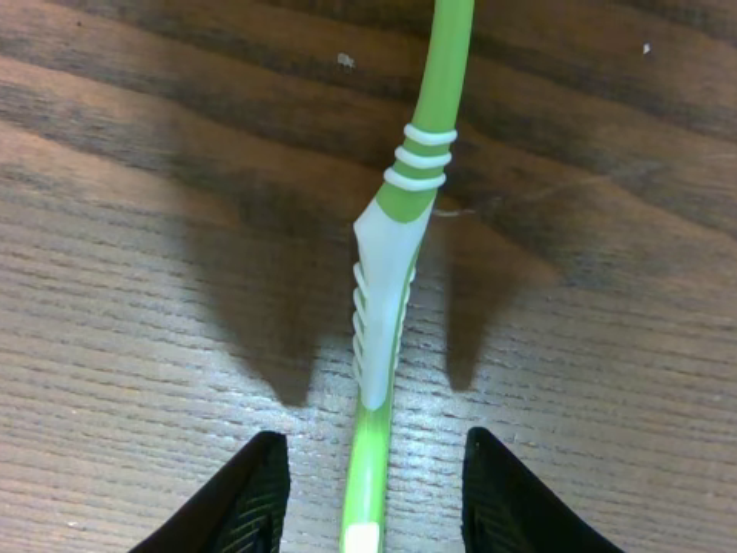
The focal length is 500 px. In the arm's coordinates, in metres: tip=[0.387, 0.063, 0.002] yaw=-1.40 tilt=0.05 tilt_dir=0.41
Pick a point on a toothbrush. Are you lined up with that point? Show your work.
Toothbrush: pixel (386, 292)
Where the gripper would land: (356, 436)
Offset right in the image ~ 0.004 m
Offset up in the image ~ 0.034 m
Image right, in the arm's axes = (cos(yaw), sin(yaw)) = (cos(-1.40), sin(-1.40)) = (0.170, -0.985)
Image up, in the arm's axes = (-sin(yaw), cos(yaw)) = (0.985, 0.170)
Move = offset right * image right + offset up * image up = 0.004 * (0.170, -0.985) + 0.034 * (0.985, 0.170) = (0.034, 0.002) m
Goal = tip + move = (0.387, 0.063) + (0.034, 0.002) = (0.421, 0.065) m
Distance to move = sqrt(0.034**2 + 0.002**2) = 0.034 m
Lined up (within 0.02 m)? 0.034 >= 0.02, so no
